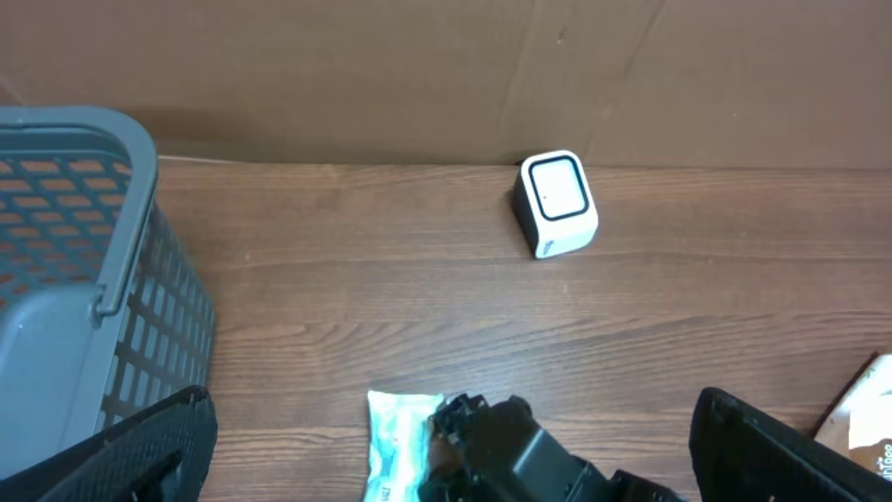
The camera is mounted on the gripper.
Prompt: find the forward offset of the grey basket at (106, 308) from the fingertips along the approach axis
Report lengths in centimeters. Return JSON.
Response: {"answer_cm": 17.3}

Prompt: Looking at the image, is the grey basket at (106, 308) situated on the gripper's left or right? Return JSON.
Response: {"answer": "left"}

